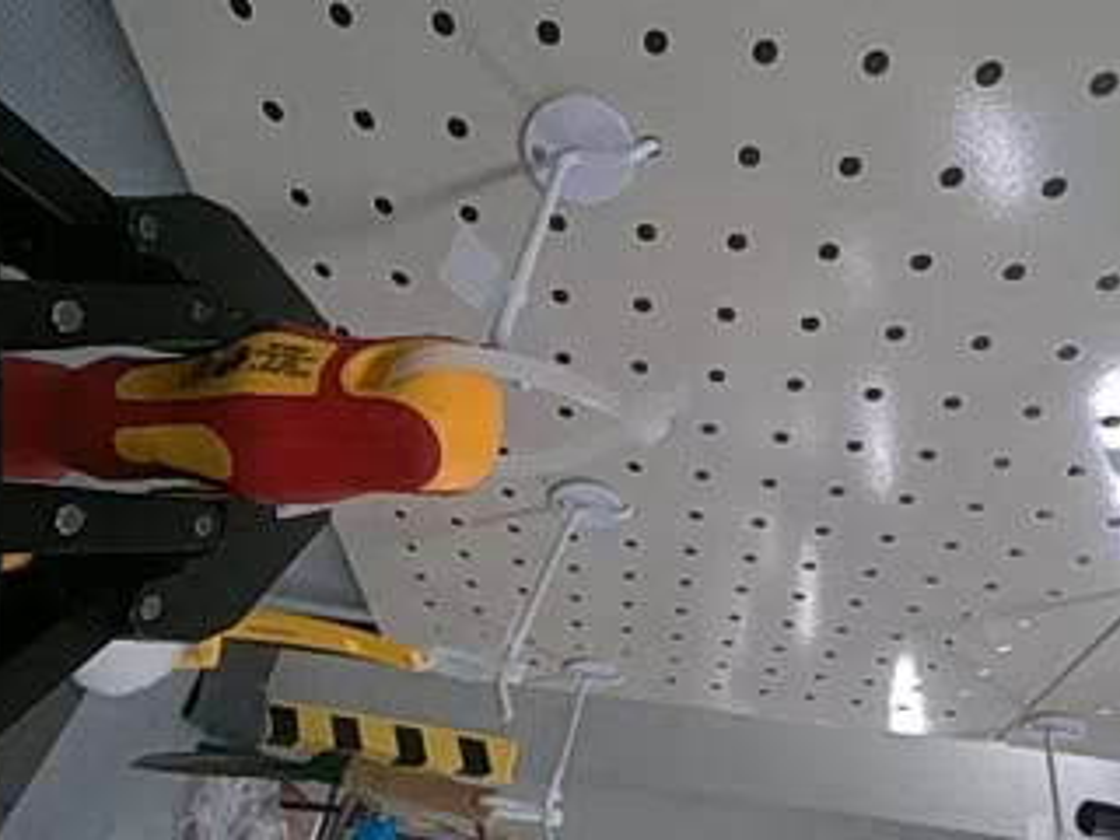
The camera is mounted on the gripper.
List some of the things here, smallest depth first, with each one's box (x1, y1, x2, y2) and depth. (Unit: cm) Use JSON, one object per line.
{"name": "white pegboard hook", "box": [486, 94, 662, 350], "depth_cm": 22.2}
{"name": "yellow tool", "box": [178, 609, 430, 672], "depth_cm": 30.0}
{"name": "white pegboard hook", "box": [494, 480, 634, 721], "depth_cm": 34.9}
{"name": "white pegboard hook", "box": [1022, 710, 1085, 840], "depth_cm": 45.5}
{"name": "white pegboard hook", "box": [542, 658, 623, 840], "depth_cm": 47.7}

